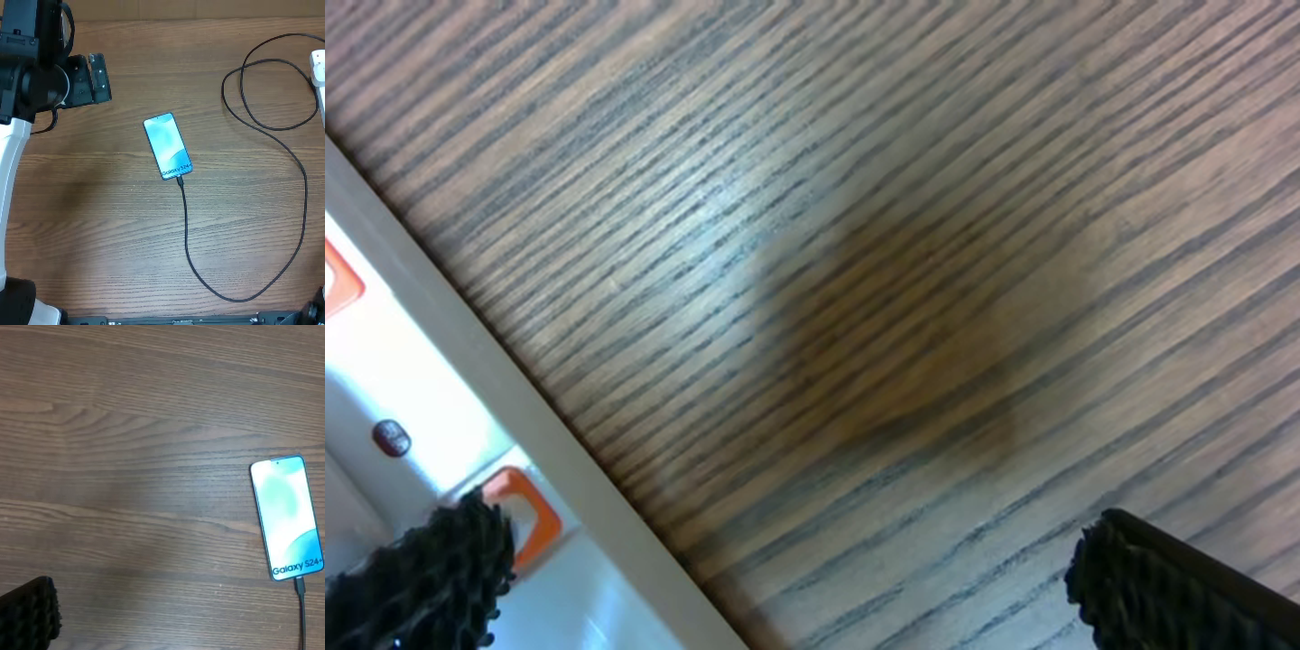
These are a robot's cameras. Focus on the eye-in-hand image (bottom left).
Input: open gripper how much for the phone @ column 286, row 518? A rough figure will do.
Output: 7 centimetres.
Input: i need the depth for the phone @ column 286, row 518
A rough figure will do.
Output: 42 centimetres.
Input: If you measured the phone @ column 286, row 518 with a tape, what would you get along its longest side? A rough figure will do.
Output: 16 centimetres.
